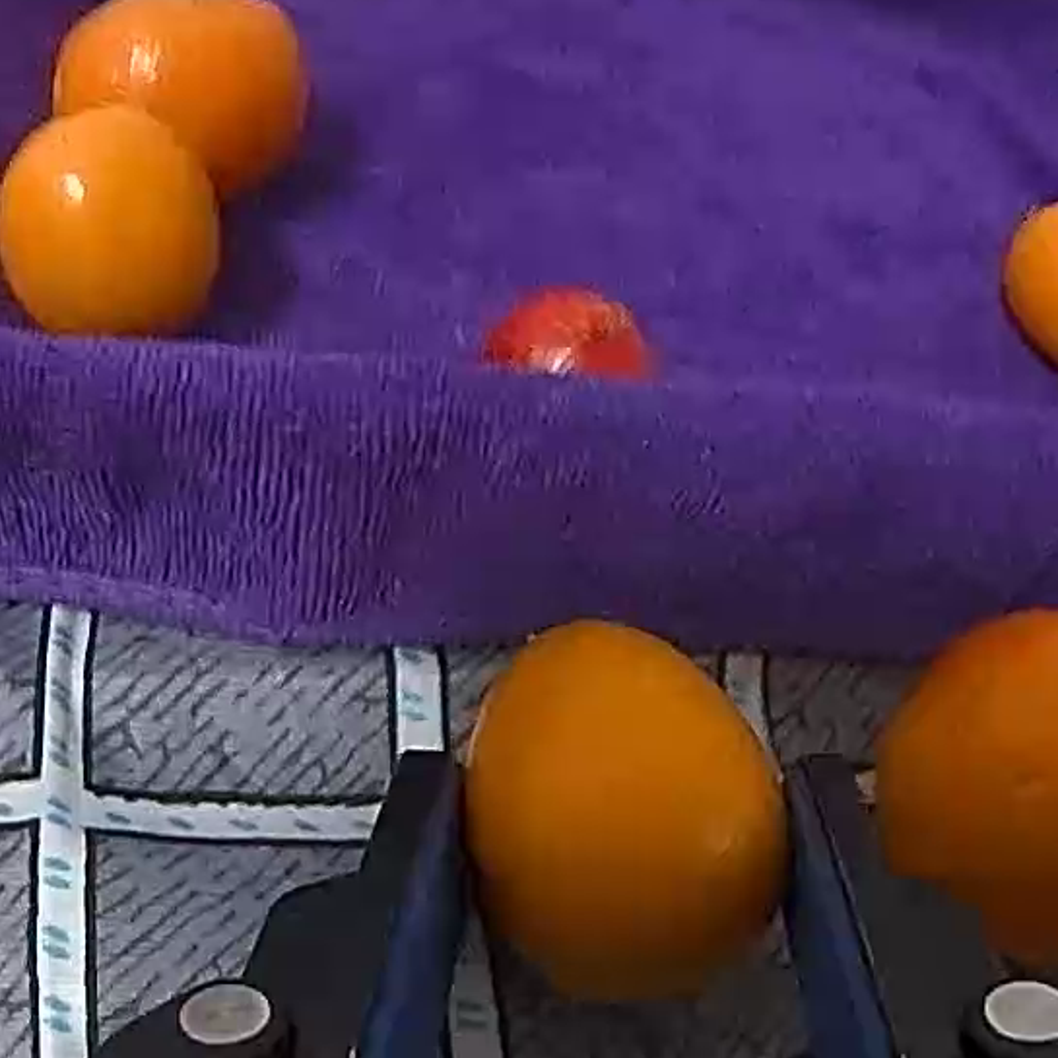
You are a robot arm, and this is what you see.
If the image were rotated 180 degrees in its own plane, which side of the oval orange fruit at <624, 810> would the bigger stemmed orange at <1045, 785> be on, right or left?
Answer:
left
Should the photographer's focus distance for the small red fruit at <567, 336> be set nearer or farther compared with that for the oval orange fruit at <624, 810>?
Answer:
farther
With a depth crop keeping only points farther than some threshold, which of the oval orange fruit at <624, 810> or the small red fruit at <567, 336> could be kept while the other is removed?
Answer:
the small red fruit
If one person said the bigger stemmed orange at <1045, 785> is left of the small red fruit at <567, 336> and another said the small red fruit at <567, 336> is left of the bigger stemmed orange at <1045, 785>, which claim would be wrong, the first claim or the second claim?
Answer:
the first claim
